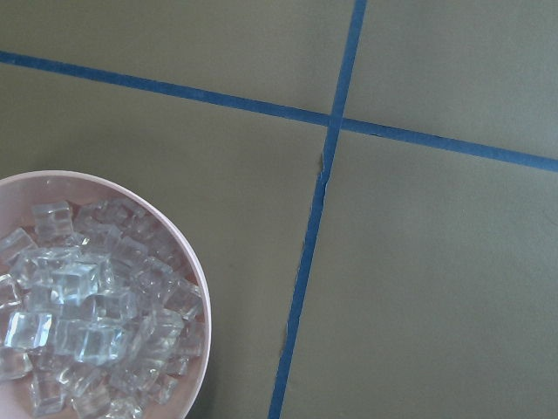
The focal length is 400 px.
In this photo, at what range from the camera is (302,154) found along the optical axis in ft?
1.139

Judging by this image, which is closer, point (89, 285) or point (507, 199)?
point (89, 285)

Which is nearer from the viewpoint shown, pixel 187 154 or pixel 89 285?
pixel 89 285

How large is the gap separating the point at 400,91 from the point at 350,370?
243mm

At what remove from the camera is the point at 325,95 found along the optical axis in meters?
0.346

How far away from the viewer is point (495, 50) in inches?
13.44

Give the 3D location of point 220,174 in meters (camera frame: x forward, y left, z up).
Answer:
(0.350, 0.052, 0.030)

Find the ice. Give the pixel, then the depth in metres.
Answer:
(78,323), 0.298 metres

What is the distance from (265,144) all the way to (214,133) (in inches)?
1.78

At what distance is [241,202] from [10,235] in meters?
0.178

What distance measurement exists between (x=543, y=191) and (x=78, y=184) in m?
0.365

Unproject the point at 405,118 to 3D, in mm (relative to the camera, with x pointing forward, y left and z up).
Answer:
(344, -107, 77)

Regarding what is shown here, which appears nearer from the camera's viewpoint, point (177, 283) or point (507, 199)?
point (177, 283)

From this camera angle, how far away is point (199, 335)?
0.286 metres

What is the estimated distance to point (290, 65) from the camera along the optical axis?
34.8cm

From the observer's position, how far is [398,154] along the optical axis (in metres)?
0.344

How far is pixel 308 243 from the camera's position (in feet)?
1.139

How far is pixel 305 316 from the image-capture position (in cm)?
34.7
